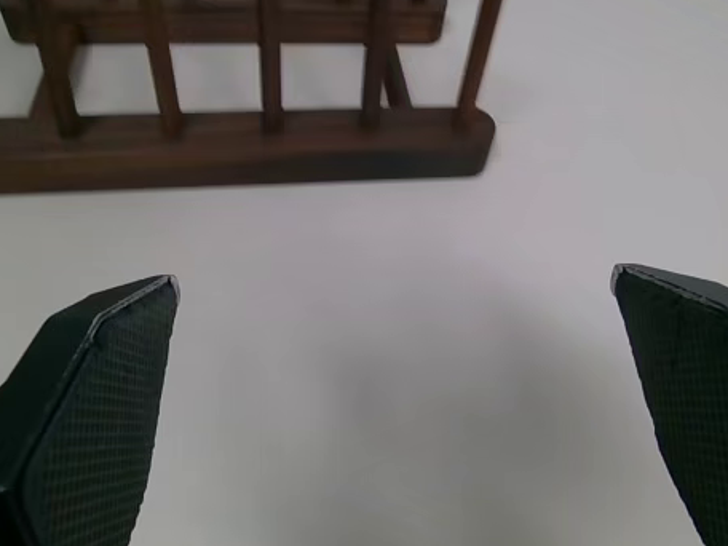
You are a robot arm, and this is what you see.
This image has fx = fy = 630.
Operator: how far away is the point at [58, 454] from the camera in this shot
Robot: 2.4in.
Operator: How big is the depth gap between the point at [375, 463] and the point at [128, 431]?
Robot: 3.7in.
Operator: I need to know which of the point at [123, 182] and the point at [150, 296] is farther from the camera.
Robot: The point at [123, 182].
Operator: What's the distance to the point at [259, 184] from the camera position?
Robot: 9.3in.
